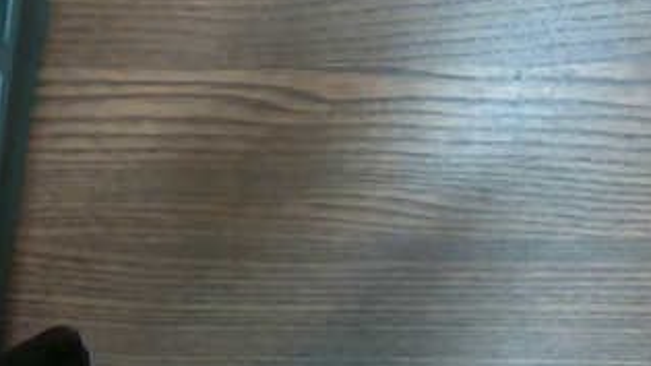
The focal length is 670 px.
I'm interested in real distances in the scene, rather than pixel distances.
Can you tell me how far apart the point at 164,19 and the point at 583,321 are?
217mm

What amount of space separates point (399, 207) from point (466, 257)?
0.114 ft

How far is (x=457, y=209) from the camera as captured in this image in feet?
0.915

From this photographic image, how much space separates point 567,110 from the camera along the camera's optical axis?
0.269 m

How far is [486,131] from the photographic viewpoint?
27.4 cm

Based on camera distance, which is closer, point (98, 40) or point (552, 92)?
point (552, 92)

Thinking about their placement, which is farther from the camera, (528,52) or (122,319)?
(122,319)

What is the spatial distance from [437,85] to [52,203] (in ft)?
0.550

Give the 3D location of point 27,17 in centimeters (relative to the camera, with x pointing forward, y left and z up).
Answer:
(27.9, 11.5, 6.6)

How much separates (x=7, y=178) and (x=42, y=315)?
0.061 metres

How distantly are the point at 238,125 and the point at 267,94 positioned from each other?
0.70 inches

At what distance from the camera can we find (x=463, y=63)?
10.72 inches

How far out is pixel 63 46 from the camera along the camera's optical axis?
11.53 inches

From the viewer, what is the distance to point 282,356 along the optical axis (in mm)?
295

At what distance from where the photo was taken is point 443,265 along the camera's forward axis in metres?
0.282

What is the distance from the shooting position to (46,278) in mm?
304

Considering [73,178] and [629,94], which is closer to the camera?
[629,94]

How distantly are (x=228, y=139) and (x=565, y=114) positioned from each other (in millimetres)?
141

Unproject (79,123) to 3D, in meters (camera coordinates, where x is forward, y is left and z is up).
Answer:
(0.295, 0.100, 0.026)

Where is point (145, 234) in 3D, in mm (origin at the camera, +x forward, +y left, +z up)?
(297, 73, -21)

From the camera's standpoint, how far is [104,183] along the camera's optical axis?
297 mm
